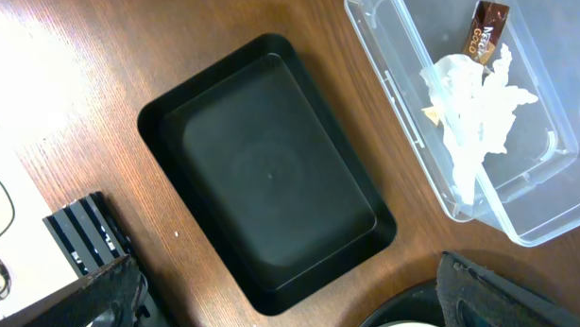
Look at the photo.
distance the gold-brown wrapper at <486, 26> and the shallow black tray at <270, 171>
About 0.306 metres
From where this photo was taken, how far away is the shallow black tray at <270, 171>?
About 0.368 metres
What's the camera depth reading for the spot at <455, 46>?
About 0.375 metres
